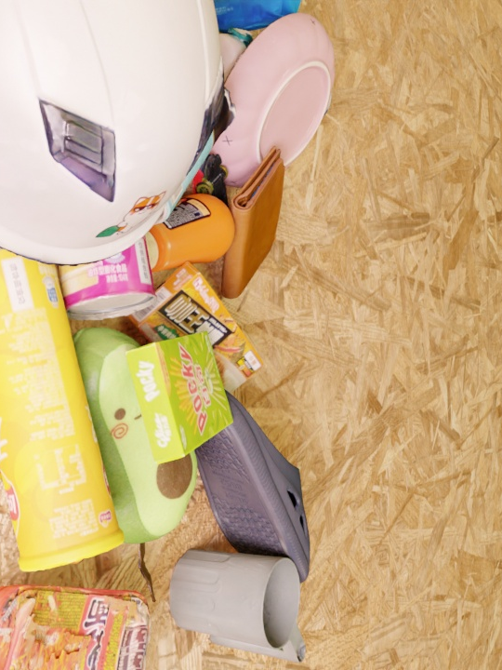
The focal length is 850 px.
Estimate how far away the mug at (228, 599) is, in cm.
83.2
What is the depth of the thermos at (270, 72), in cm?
93.9
